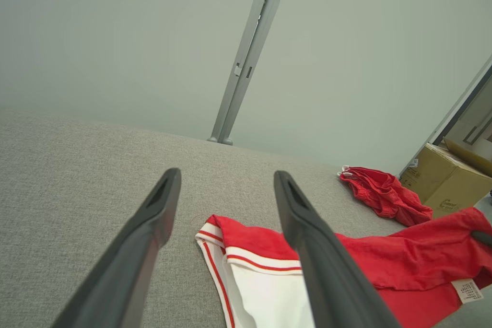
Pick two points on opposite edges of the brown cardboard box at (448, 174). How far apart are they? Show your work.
Physical span ≈ 36.4 cm
Edge pixels: (423, 148), (475, 203)
Span in the image = √((475 - 423)² + (203 - 148)²) = 76 px
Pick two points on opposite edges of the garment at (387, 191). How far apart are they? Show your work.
Physical span ≈ 7.1 cm
Edge pixels: (374, 209), (397, 179)
Span in the image = √((397 - 374)² + (209 - 179)²) = 38 px
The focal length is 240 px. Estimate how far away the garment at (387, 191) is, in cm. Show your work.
Distance from the camera = focal length × physical span / span in the image = 240 × 7.1 / 38 = 44.8 cm
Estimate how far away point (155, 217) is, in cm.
8.1
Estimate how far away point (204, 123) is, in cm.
82.7
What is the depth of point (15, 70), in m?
0.597
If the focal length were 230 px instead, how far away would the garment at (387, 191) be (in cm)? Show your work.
Distance from the camera = focal length × physical span / span in the image = 230 × 7.1 / 38 = 43.0 cm
